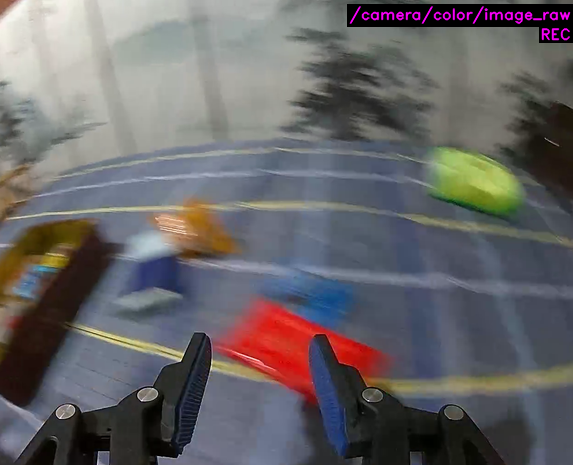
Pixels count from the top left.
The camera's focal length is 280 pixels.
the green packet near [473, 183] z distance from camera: 0.328 meters
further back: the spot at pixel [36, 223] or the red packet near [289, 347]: the spot at pixel [36, 223]
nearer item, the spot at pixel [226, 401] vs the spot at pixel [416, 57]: the spot at pixel [226, 401]
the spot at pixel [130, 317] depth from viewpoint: 0.223 meters
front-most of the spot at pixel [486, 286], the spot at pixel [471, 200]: the spot at pixel [486, 286]
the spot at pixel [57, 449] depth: 0.036 meters
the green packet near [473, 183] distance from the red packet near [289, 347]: 0.331 meters
